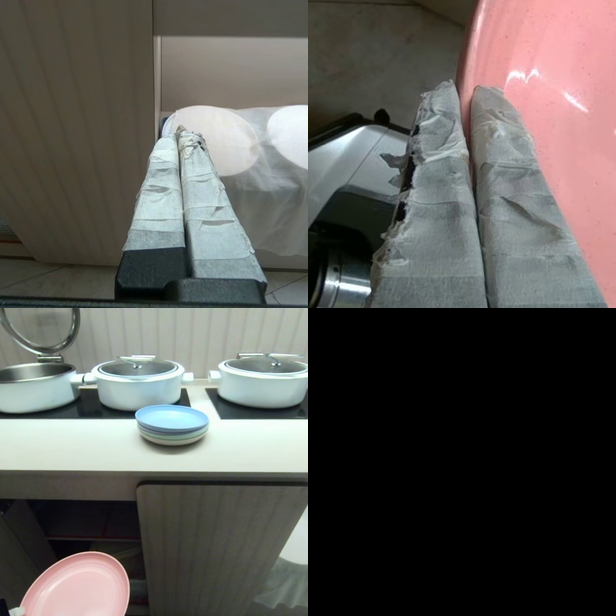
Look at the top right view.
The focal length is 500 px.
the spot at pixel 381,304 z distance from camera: 7 centimeters
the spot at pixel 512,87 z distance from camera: 16 centimeters
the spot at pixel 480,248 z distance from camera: 9 centimeters
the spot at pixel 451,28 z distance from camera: 93 centimeters
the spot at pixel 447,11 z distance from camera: 85 centimeters
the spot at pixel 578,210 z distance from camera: 17 centimeters
